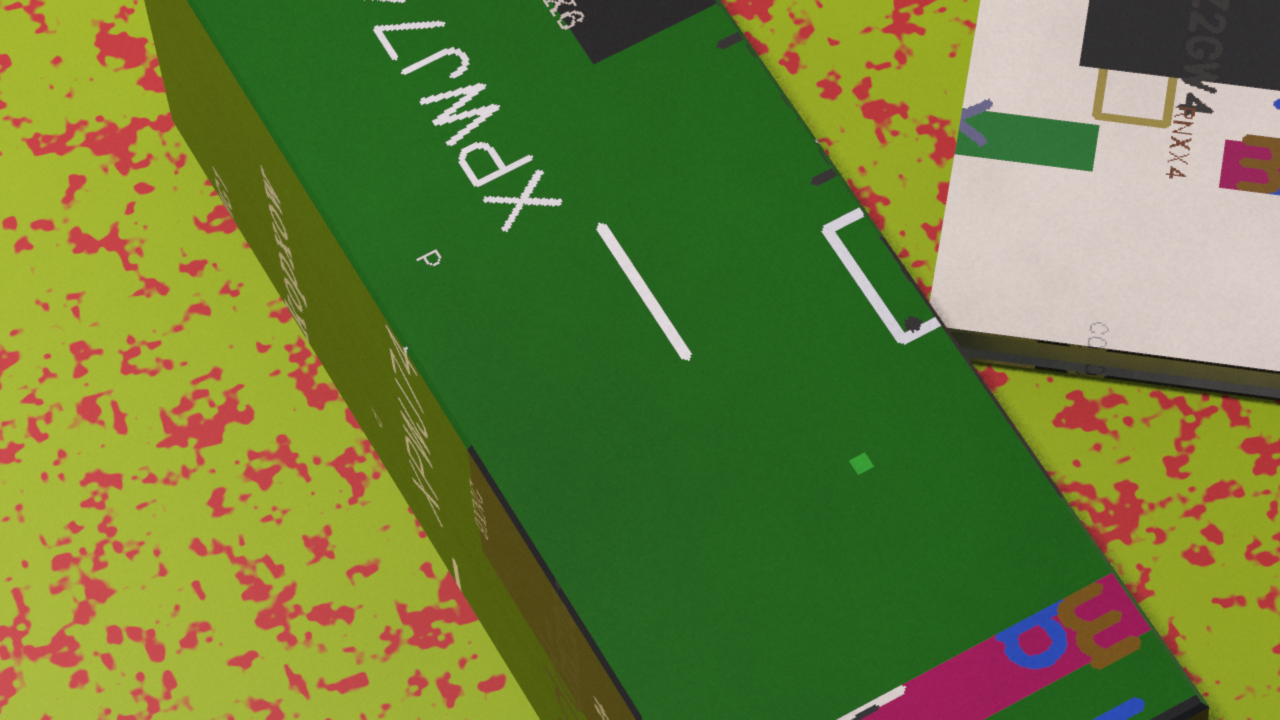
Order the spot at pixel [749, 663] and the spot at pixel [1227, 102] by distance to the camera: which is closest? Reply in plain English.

the spot at pixel [749, 663]

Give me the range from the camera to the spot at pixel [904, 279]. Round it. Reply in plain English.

I'd say 28 inches.

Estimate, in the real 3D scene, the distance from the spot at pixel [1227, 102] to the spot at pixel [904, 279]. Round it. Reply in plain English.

Approximately 4 inches.

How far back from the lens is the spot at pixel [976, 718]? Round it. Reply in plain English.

Approximately 26 inches.

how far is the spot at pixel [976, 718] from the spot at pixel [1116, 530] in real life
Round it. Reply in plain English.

I get 4 inches.

